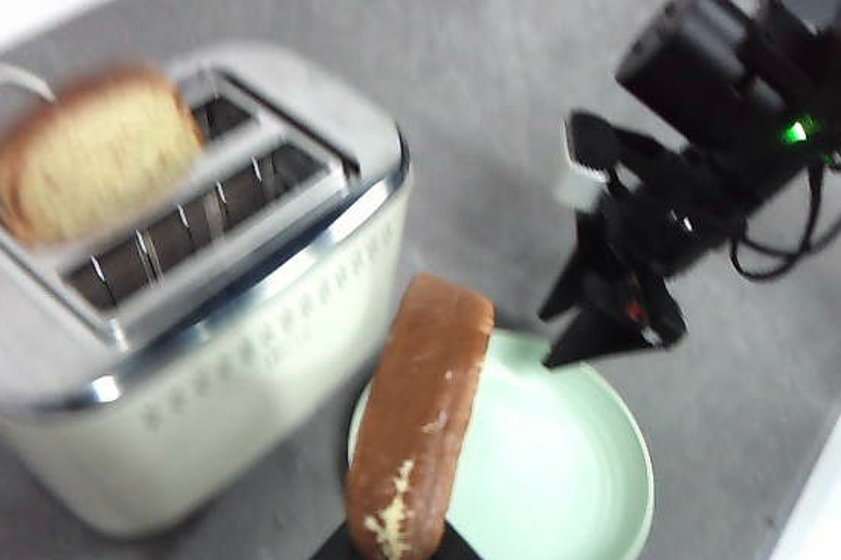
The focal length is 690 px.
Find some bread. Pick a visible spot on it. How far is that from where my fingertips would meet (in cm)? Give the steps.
Where the fingertips would meet: at (401, 528), depth ≈ 12.3 cm
Bread: at (95, 154), depth ≈ 32.6 cm
Ahead = object depth - fingertip depth = 32.6 - 12.3 = 20.3 cm
Right of the fingertips ≈ -14.2 cm
Down from the fingertips ≈ -12.7 cm
Distance = sqrt(ahead^2 + right^2 + down^2) = sqrt(20.3^2 + (-14.2)^2 + (-12.7)^2) = 27.8 cm
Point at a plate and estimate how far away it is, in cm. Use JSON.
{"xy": [553, 490], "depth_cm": 47.0}
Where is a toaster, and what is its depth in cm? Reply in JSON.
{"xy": [142, 357], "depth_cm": 29.1}
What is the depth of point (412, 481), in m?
0.097
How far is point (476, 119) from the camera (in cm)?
67.9
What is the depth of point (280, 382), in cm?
39.0
